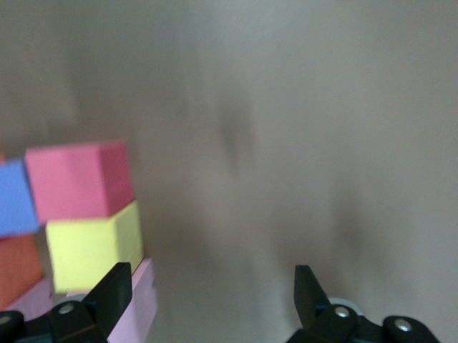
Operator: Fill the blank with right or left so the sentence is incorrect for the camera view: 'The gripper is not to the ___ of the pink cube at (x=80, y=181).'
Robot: Right.
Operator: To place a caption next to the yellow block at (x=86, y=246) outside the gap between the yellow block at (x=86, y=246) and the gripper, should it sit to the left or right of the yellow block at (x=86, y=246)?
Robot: Left.
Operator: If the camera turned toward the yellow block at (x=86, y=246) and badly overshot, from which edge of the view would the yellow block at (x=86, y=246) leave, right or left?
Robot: Right.
